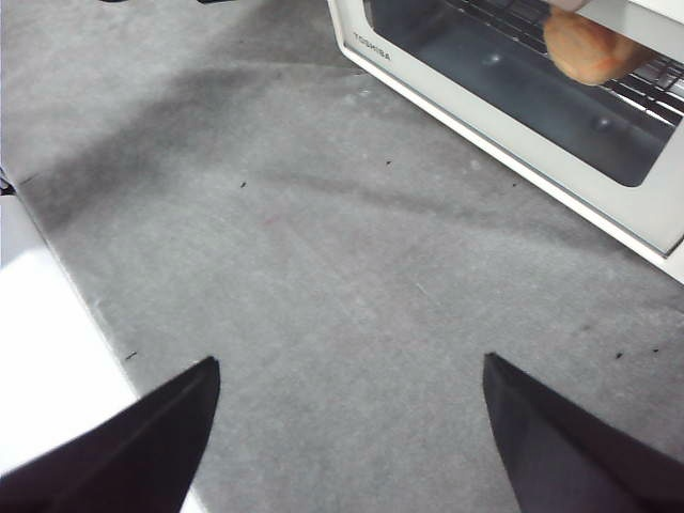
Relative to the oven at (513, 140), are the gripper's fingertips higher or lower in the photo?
In the photo, the gripper's fingertips appear lower than the oven at (513, 140).

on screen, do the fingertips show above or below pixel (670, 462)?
In the shot, the fingertips are above pixel (670, 462).

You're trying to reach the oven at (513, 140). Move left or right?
Confirmed: right.

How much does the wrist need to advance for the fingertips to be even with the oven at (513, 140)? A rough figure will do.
About 0.23m along the axis.

